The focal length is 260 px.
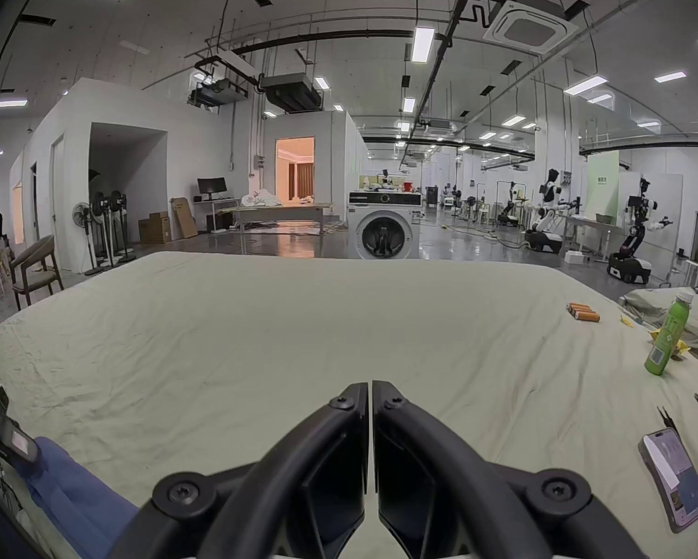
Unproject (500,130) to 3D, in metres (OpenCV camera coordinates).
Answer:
(4.736, -4.760, 6.542)

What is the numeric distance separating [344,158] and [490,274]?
6.333 metres

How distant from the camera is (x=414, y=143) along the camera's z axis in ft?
22.820

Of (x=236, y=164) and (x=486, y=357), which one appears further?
(x=236, y=164)

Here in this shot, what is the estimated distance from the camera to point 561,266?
304.1cm

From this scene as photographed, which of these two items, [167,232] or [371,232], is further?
[167,232]

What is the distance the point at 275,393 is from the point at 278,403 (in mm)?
20

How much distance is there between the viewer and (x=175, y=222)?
476.4 cm

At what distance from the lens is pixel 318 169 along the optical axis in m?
6.494

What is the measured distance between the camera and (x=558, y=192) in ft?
11.107

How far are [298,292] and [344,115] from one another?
266.91 inches

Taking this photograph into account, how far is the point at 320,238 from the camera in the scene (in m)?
2.326

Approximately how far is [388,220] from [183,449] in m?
2.011

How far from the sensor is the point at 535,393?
0.983 ft

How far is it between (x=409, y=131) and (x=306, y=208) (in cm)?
706.9

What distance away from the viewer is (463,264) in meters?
0.949

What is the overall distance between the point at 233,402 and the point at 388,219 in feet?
6.220

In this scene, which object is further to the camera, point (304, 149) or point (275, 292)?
point (304, 149)

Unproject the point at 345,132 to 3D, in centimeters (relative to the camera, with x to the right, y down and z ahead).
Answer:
(-15.0, -377.4, 610.9)

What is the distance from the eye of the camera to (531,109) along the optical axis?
18.420 ft

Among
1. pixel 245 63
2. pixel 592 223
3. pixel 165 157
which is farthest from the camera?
pixel 165 157

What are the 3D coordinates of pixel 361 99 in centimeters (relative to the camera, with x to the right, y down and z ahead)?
(27.7, -608.0, 754.1)

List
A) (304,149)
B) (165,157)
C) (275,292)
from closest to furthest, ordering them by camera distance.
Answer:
(275,292) < (165,157) < (304,149)
